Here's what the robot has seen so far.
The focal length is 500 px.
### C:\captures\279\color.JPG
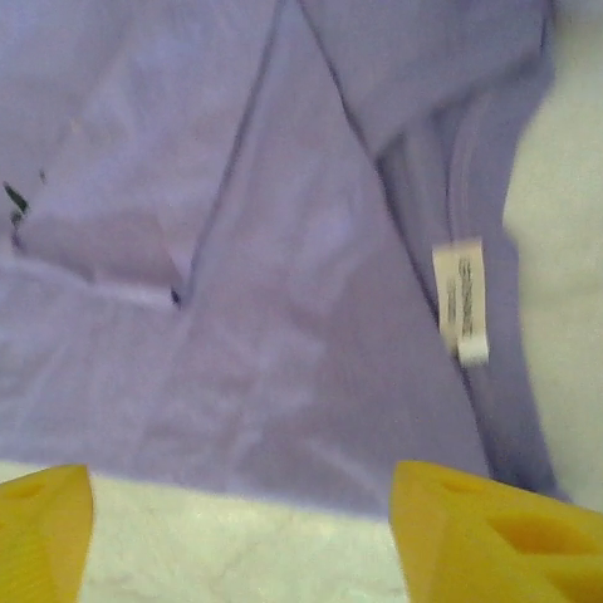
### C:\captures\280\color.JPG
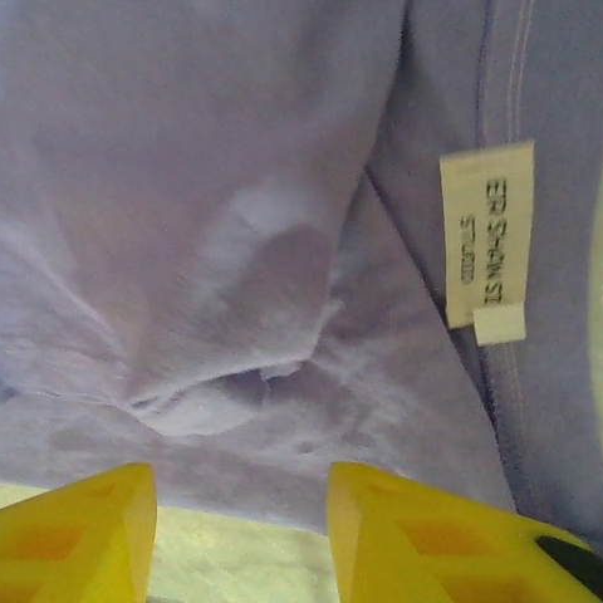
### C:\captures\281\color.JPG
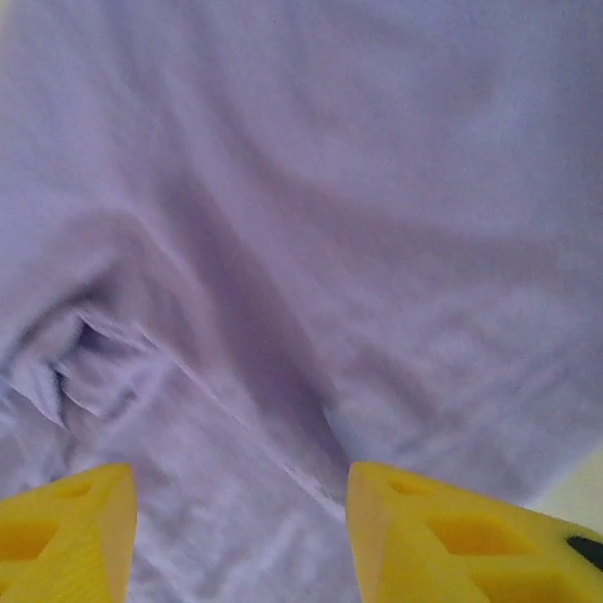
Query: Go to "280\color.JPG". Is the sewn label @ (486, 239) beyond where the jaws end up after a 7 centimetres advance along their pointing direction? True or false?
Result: false
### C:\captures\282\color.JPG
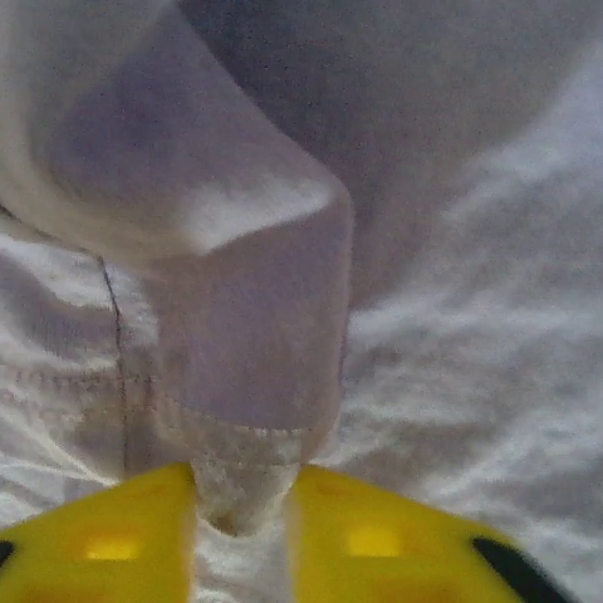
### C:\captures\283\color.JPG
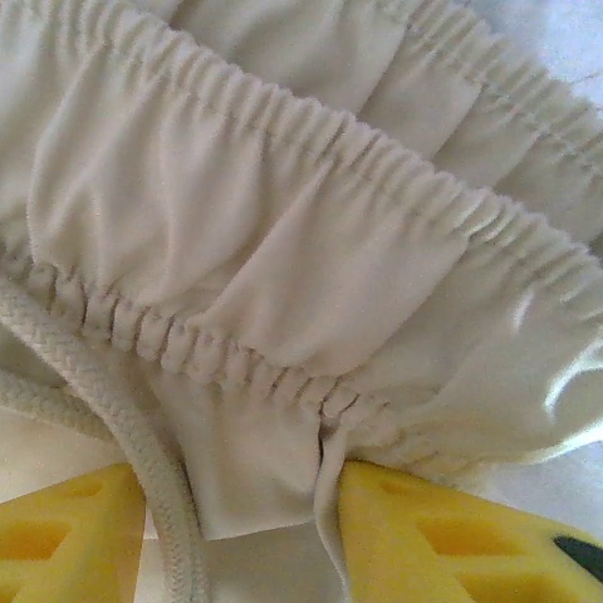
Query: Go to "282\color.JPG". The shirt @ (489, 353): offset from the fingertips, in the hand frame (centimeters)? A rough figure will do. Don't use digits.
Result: four centimetres right, then three centimetres up, then one centimetre forward
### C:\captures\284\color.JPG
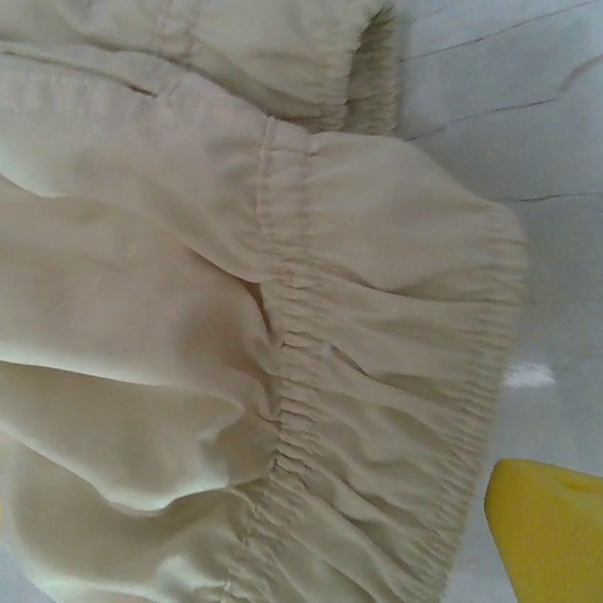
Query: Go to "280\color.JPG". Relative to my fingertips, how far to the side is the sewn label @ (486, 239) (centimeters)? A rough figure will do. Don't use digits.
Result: five centimetres right
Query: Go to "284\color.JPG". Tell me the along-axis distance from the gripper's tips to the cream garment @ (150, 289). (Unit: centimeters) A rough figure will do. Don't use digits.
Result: four centimetres
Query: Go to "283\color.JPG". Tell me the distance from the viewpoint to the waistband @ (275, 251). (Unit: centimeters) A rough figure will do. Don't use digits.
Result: seven centimetres
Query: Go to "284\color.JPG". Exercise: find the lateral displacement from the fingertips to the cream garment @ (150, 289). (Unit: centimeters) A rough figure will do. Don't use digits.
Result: two centimetres left
